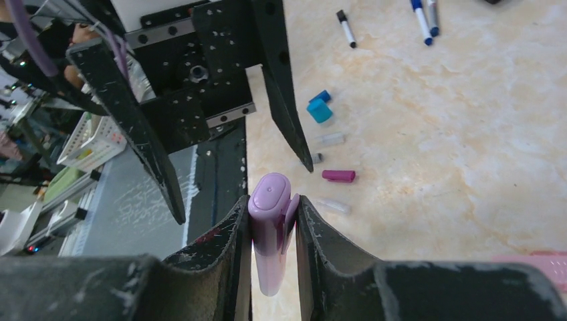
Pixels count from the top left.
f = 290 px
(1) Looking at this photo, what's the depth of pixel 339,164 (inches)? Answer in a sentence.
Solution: Pixel 339,164 sits about 14.4 in away.
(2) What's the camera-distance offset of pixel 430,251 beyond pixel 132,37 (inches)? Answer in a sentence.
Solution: That's about 2.9 in.
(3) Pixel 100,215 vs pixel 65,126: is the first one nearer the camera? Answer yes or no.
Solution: Yes
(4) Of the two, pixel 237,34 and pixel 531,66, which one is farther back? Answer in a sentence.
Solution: It's pixel 531,66.
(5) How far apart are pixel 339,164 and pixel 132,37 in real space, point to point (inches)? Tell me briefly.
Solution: About 10.3 in apart.
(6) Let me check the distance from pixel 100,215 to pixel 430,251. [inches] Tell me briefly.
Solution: approx 27.7 in
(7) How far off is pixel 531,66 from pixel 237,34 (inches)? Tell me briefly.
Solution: Best guess: 11.6 in.
